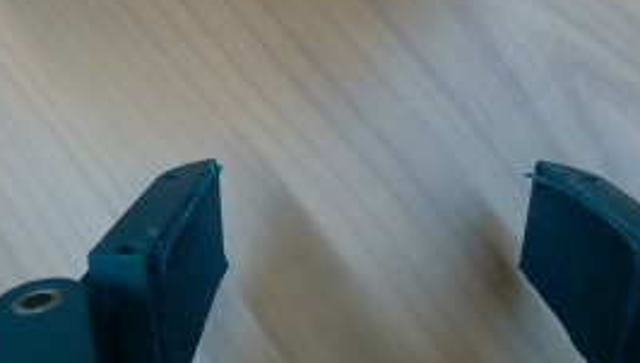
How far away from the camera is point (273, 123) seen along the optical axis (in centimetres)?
12.6

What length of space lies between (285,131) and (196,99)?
0.024 m

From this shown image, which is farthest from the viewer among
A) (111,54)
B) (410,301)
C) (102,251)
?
(111,54)

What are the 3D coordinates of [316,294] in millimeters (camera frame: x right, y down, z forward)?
(-1, 25, 117)

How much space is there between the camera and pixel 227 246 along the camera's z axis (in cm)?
12.1

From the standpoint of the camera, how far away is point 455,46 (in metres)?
0.125

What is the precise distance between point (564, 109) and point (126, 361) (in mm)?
104

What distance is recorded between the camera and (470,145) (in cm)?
12.0

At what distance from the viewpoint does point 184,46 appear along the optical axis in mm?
133

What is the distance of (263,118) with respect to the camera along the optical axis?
127 mm

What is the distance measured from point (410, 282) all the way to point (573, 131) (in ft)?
0.167

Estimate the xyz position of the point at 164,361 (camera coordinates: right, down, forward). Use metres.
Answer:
(-0.021, 0.024, 0.071)

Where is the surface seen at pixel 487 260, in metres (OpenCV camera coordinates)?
(0.037, 0.017, 0.114)

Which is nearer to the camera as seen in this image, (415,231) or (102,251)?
(102,251)

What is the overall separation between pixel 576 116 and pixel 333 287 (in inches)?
2.67

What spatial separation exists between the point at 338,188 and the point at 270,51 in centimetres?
3.9

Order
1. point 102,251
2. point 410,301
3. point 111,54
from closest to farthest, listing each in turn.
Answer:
point 102,251 < point 410,301 < point 111,54

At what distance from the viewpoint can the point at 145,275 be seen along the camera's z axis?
0.066m

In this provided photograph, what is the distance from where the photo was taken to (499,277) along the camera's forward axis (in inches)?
4.47

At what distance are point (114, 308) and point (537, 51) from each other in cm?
10.7

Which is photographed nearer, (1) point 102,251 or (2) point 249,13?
(1) point 102,251

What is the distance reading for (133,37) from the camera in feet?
0.443

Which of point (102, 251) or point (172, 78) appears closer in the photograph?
point (102, 251)
